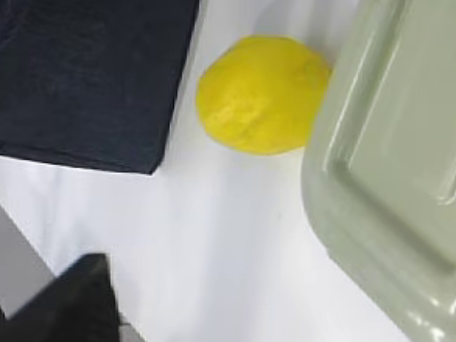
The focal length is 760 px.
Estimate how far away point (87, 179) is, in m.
0.524
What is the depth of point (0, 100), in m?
0.373
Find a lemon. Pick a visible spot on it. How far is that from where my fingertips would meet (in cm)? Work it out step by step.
Where the fingertips would meet: pixel (301, 302), depth ≈ 12.1 cm
Lemon: pixel (259, 100), depth ≈ 29.4 cm
Forward = object depth - fingertip depth = 29.4 - 12.1 = 17.3 cm
Right of the fingertips ≈ -1.8 cm
Down from the fingertips ≈ -4.2 cm
Straight-line distance = √(forward² + right² + down²) = √(17.3² + (-1.8)² + (-4.2)²) = 17.9 cm
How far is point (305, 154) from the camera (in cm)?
23.4
